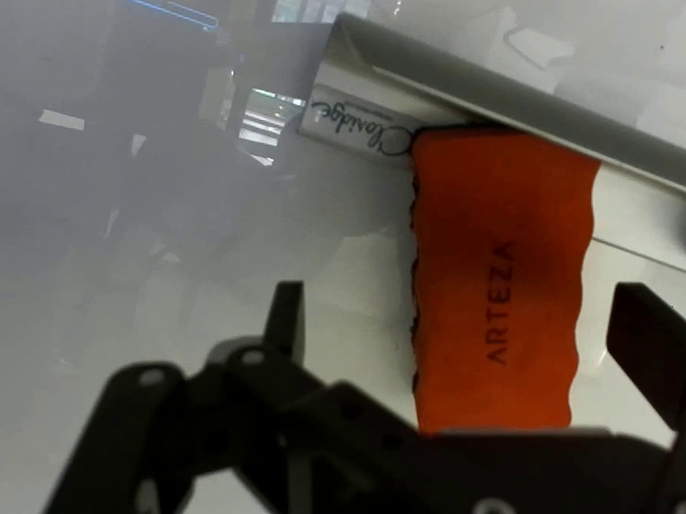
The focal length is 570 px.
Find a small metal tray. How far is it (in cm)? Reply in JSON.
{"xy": [467, 86], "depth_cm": 13.6}
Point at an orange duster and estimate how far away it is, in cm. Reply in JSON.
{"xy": [503, 267], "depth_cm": 18.0}
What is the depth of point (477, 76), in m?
0.140
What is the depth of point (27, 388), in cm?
22.8
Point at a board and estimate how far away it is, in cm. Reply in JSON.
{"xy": [197, 228], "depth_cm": 20.5}
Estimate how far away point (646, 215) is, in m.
0.203
